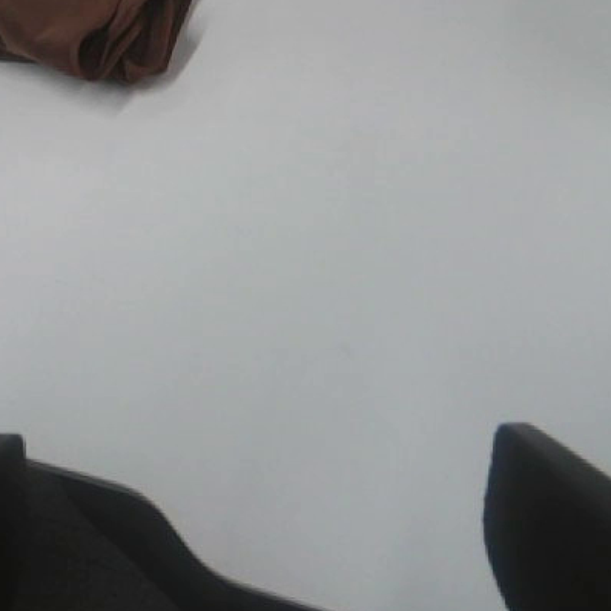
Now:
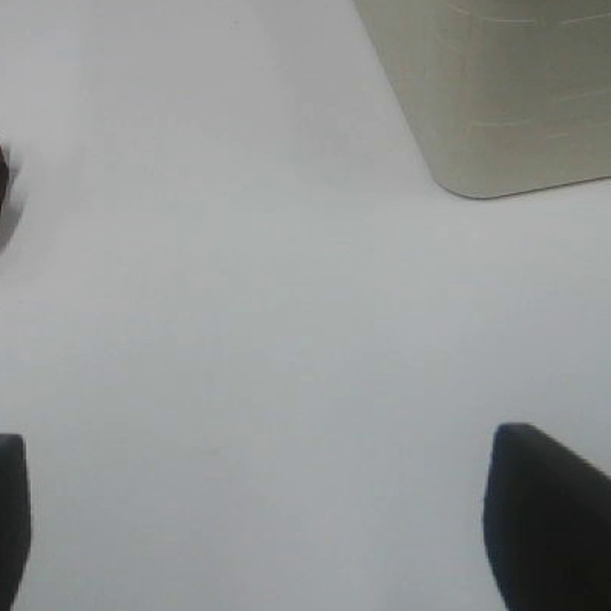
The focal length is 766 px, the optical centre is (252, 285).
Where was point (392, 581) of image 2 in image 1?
hidden
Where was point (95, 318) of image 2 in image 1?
[253, 179]
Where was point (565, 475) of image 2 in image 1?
on the gripper
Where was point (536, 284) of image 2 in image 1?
out of view
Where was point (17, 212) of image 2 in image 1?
[194, 42]
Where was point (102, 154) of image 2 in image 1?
out of view
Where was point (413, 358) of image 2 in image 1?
[589, 306]
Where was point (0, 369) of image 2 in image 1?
[150, 209]
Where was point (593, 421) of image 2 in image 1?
out of view
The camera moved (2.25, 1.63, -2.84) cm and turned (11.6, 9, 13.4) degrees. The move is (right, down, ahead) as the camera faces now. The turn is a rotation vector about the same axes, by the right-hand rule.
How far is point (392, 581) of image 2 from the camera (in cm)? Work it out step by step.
Same point in image 1: hidden, so can't triangulate
Depth ≈ 34.3 cm
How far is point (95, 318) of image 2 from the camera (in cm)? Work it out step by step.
Same point in image 1: (253, 179)
Lens distortion: small
Without the rotation = (253, 179) rotated by (-11.6, -9, -13.4) degrees = (126, 350)
Disparity in y = 350 − 318 = 32 px
Pixels from centre = 350 − 285 = 65 px
Depth = (focal length × move down − pixels from centre × move ahead) ÷ disparity = (766 × 1.63 − 65 × (-2.84)) ÷ 32 = (1248.58 − (-184.6)) ÷ 32 = 1433.18 ÷ 32 = 44.8 cm
